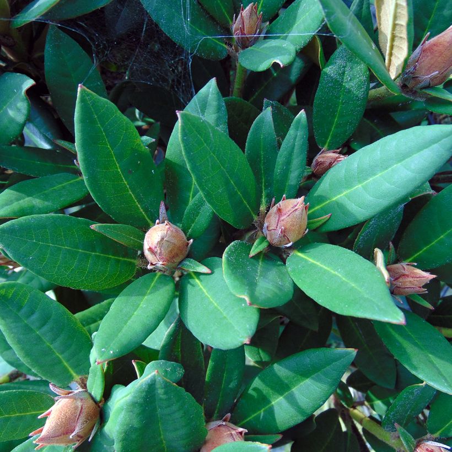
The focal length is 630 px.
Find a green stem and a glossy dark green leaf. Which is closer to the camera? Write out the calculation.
Green stem: pixel (239, 80), depth ≈ 39.6 cm
Glossy dark green leaf: pixel (175, 155), depth ≈ 33.5 cm
Compare the depths: 33.5 < 39.6
Answer: glossy dark green leaf
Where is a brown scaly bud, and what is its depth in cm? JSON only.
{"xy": [407, 279], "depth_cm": 32.6}
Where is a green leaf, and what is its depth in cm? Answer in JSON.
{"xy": [116, 162], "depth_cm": 31.1}
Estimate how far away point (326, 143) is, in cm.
37.2
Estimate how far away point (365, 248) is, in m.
0.335
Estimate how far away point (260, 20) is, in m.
0.363
